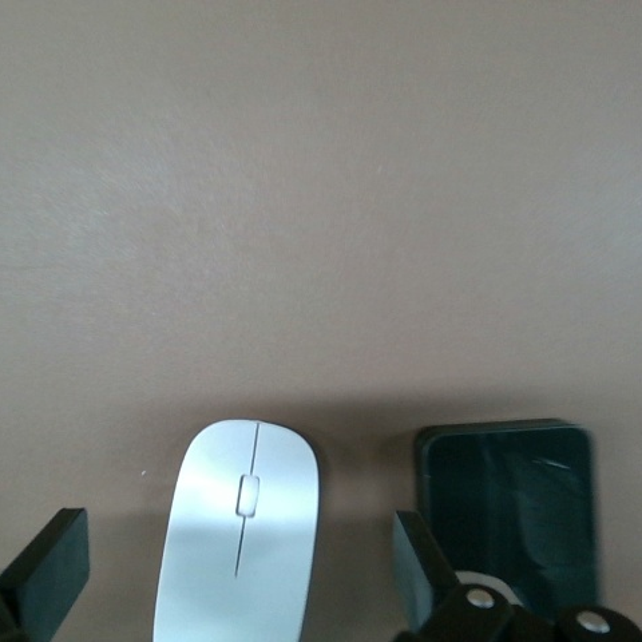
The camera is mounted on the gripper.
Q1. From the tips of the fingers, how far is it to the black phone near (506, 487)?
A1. 0.112 m away.

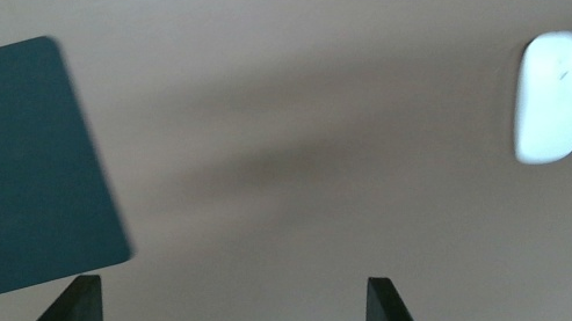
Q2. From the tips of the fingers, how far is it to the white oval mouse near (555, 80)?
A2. 0.342 m away.

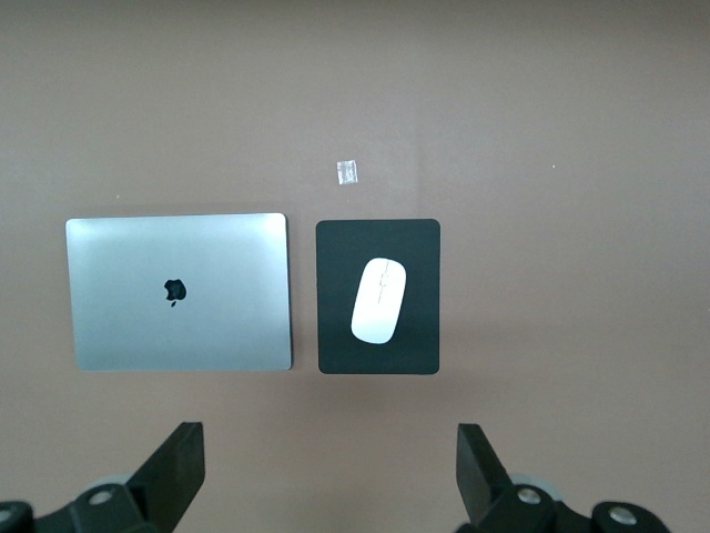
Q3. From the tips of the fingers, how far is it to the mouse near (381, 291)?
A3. 0.396 m away.

